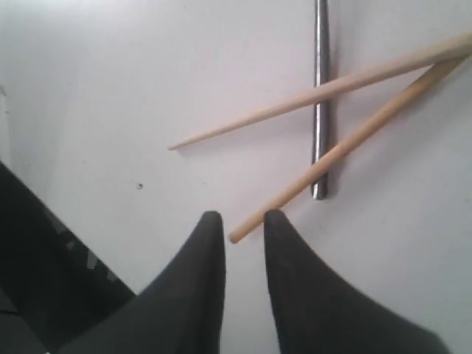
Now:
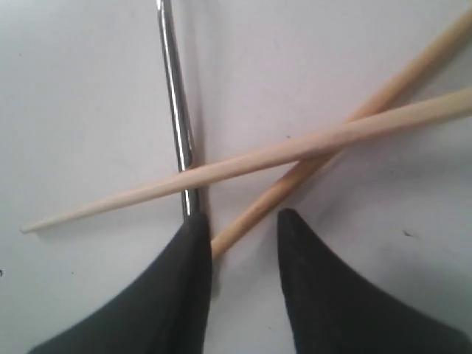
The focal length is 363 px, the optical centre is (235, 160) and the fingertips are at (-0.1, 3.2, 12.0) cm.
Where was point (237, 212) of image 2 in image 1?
[361, 121]
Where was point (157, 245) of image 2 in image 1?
[277, 162]
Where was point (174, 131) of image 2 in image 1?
[315, 52]
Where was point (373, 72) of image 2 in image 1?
out of view
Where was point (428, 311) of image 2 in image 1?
out of view
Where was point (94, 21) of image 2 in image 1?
out of view
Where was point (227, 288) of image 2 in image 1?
[345, 189]
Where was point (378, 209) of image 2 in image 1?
out of view
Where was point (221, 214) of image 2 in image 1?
[346, 125]
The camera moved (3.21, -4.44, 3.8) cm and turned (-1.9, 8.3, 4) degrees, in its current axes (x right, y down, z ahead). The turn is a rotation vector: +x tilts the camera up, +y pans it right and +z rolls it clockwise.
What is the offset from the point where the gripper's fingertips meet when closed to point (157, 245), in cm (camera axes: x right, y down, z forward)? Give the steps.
Match in image 1: (277, 162)
Lens distortion: small
With the camera's turn undone = (277, 162) rotated by (1.9, -8.3, -4) degrees = (224, 149)
Parallax in y = 149 - 245 = -96 px
Pixels from centre = 149 - 160 = -11 px
Depth = (focal length * move down - pixels from centre * move ahead) / parallax = (363 * (-4.44) - (-11) * 3.8) / (-96) = (-1611.72 - (-41.8)) / (-96) = -1569.92 / (-96) = 16.4 cm
Right of the camera = (x - centre x) * depth / focal length = (157 - 235) * 16.4 / 363 = -3.5 cm
Down from the camera = (y - centre y) * depth / focal length = (245 - 160) * 16.4 / 363 = 3.8 cm
From the fingertips = (right, down, depth) - fingertips = (-3.5, 3.8, 16.4) - (-0.1, 3.2, 12.0) = (-3.4, 0.6, 4.4) cm
Between the fingers? no
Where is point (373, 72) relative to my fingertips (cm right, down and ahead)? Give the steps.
Match in image 1: out of view, so can't triangulate
Depth ~ 12.2 cm
Right of the camera = (x - centre x) * depth / focal length = (373 - 235) * 12.2 / 363 = 4.6 cm
Down from the camera = (y - centre y) * depth / focal length = (72 - 160) * 12.2 / 363 = -3.0 cm
From the fingertips = (right, down, depth) - fingertips = (4.6, -3.0, 12.2) - (-0.1, 3.2, 12.0) = (4.7, -6.2, 0.2) cm
Between the fingers? no
